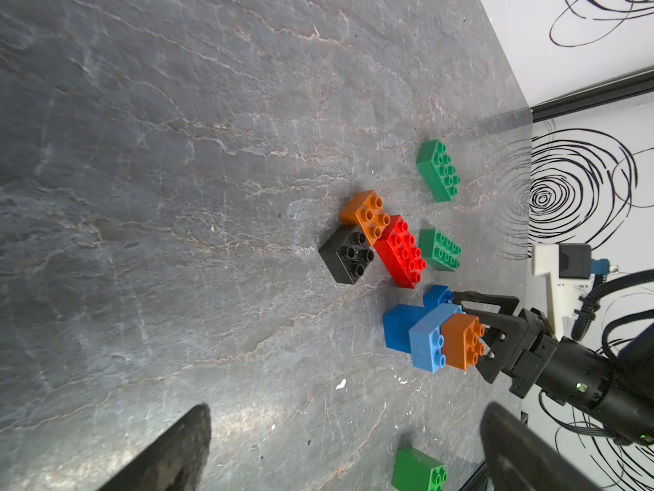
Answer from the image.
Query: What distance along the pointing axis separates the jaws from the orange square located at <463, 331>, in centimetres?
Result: 11.0 centimetres
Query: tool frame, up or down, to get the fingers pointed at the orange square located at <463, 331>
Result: down
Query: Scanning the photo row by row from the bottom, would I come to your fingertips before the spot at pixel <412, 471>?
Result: nope
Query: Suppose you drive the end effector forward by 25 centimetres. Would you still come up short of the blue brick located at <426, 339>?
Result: nope
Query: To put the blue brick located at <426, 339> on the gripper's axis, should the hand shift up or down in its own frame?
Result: down
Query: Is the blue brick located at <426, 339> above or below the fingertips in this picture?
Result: above
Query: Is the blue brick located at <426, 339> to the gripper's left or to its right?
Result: right
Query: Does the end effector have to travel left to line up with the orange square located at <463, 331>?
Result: nope
